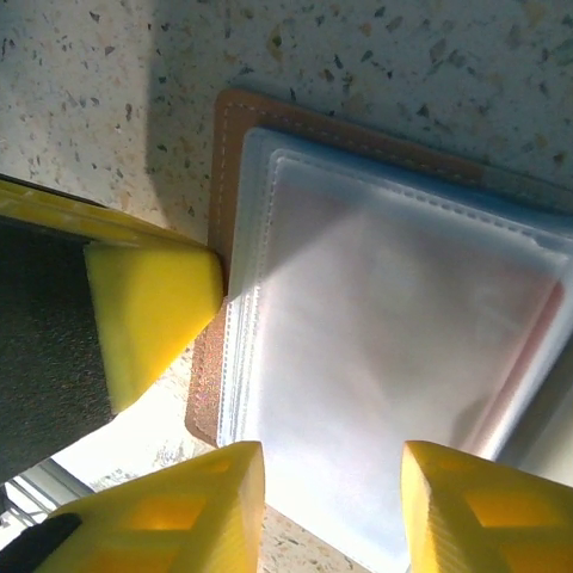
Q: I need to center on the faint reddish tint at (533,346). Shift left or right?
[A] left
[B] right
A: [B]
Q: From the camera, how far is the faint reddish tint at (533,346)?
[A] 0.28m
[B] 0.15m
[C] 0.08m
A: [C]
